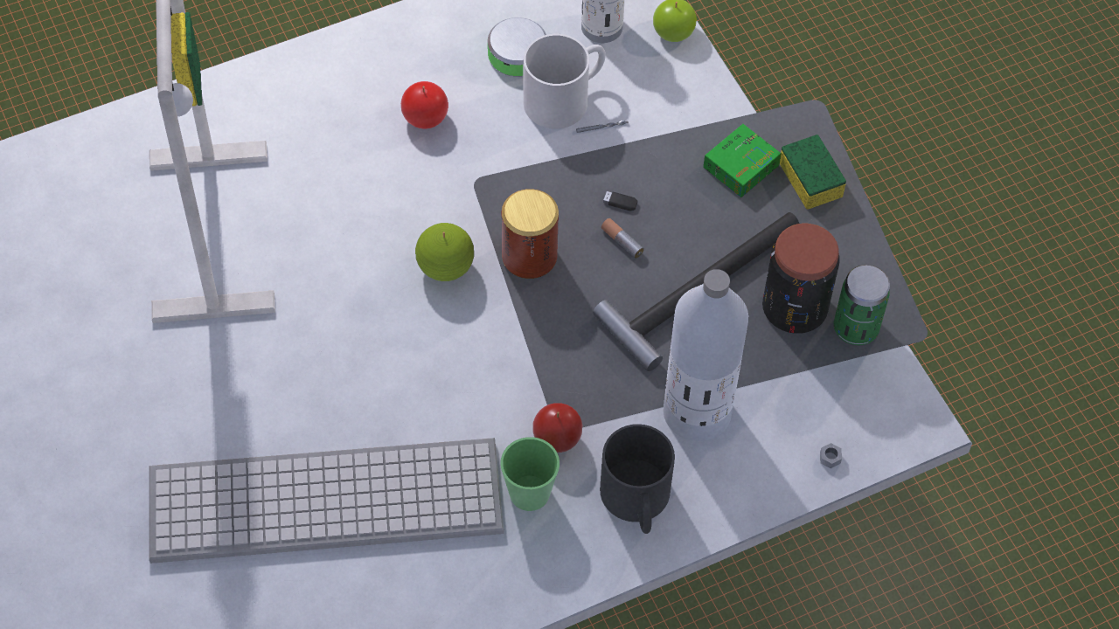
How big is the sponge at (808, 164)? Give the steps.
True size ≈ 9.5 cm
Opposite edges: (795, 142), (830, 201)
Size in pixels = sqrt((830 - 795)^2 + (201 - 142)^2) = 69 px
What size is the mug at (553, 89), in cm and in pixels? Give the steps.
True size ≈ 12.7 cm
Opposite edges: (543, 125), (570, 37)
Size in pixels = sqrt((570 - 543)^2 + (125 - 37)^2) = 92 px
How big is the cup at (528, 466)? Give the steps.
True size ≈ 8.7 cm
Opposite edges: (515, 505), (538, 438)
Size in pixels = sqrt((538 - 515)^2 + (505 - 438)^2) = 71 px
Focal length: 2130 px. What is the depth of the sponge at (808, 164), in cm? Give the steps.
Depth = focal length * true size / size in pixels = 2130 * 9.5 / 69 = 293.3 cm
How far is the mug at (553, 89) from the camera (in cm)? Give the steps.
Depth = focal length * true size / size in pixels = 2130 * 12.7 / 92 = 294.0 cm
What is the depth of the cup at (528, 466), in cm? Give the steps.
Depth = focal length * true size / size in pixels = 2130 * 8.7 / 71 = 261.0 cm
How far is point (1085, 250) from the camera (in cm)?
390.8
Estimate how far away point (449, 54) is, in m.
3.025
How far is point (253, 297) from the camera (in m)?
2.790
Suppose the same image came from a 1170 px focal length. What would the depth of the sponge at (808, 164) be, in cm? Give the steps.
Depth = focal length * true size / size in pixels = 1170 * 9.5 / 69 = 161.1 cm
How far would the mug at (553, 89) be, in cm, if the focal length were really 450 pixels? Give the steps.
Depth = focal length * true size / size in pixels = 450 * 12.7 / 92 = 62.1 cm
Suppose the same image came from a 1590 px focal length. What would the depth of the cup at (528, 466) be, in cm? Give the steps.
Depth = focal length * true size / size in pixels = 1590 * 8.7 / 71 = 194.8 cm
